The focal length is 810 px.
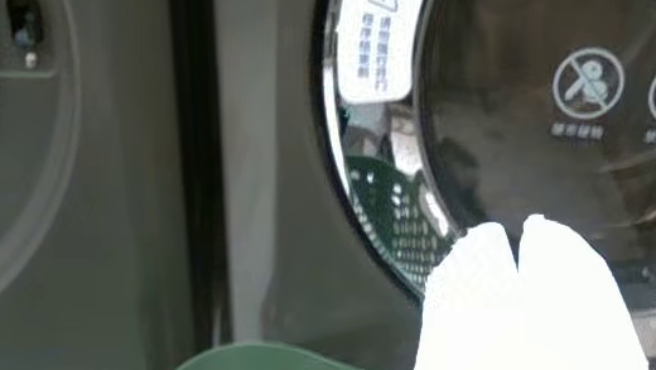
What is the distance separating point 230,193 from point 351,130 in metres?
0.117

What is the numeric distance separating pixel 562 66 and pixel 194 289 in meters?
0.364

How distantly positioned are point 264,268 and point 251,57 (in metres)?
0.179

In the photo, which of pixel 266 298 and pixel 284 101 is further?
pixel 266 298

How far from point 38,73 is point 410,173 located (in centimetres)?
27.4

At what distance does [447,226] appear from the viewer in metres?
0.632

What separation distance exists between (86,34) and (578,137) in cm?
35.4

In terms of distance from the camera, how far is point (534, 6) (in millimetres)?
565

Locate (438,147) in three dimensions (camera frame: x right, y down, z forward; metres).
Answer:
(0.082, -0.028, 0.610)

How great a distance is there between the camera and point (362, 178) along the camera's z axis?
61.9 cm

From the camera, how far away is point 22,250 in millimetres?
668

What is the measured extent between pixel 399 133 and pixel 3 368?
388mm

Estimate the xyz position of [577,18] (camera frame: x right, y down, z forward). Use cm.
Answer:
(17.4, -11.7, 57.1)

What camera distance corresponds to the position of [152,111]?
635mm

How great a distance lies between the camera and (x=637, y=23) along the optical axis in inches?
22.61

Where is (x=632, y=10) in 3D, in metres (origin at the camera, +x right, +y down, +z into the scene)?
(0.214, -0.123, 0.569)

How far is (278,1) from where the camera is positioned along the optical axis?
1.856 feet

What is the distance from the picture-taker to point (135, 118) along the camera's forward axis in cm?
63.1

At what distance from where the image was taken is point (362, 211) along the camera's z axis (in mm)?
634
